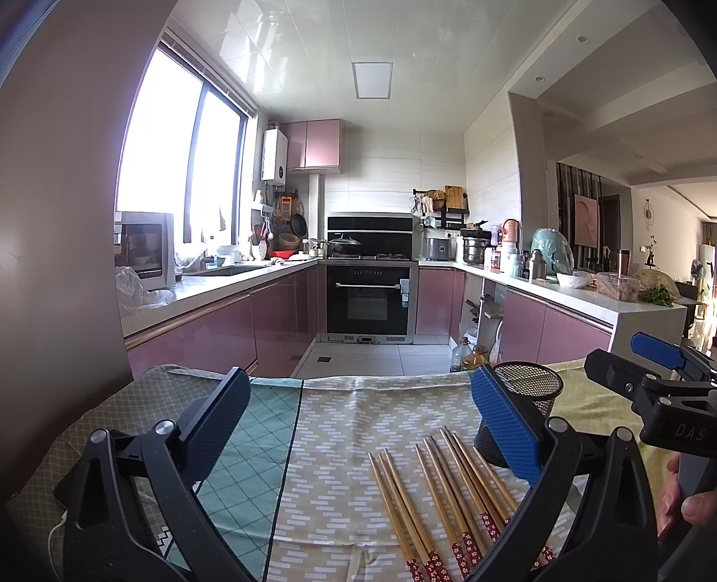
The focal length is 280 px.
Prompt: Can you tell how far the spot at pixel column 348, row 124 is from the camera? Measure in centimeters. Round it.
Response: 260

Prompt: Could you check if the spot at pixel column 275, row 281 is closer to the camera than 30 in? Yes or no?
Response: no

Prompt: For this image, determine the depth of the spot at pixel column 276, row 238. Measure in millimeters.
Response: 2648

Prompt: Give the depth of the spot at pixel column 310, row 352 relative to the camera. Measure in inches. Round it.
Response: 91

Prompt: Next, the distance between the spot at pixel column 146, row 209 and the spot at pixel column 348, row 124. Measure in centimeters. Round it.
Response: 227

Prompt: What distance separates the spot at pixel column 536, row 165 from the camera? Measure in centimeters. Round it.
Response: 156

